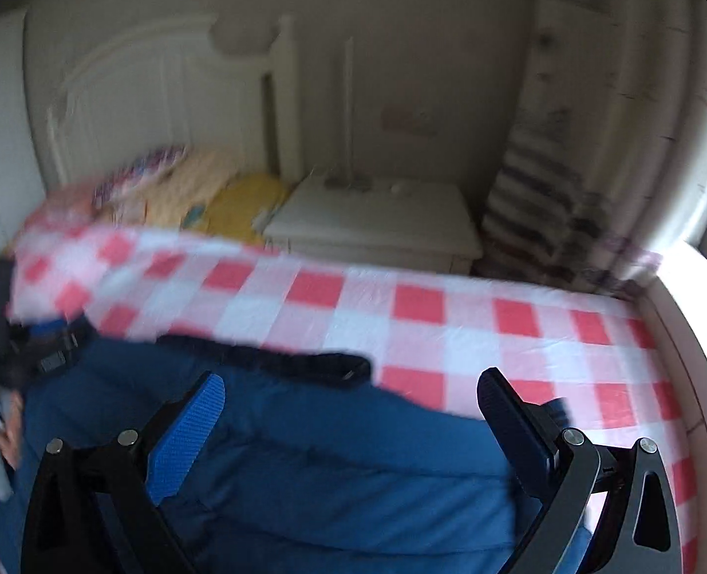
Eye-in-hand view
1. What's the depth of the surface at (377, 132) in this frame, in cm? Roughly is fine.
89 centimeters
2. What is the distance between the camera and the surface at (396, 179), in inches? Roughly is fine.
38 inches
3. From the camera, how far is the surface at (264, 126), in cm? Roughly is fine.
89 centimeters
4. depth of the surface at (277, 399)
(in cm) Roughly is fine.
18 centimeters
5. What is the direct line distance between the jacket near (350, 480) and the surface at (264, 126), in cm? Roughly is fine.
103 centimeters
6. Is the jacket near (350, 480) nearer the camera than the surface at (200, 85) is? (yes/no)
yes
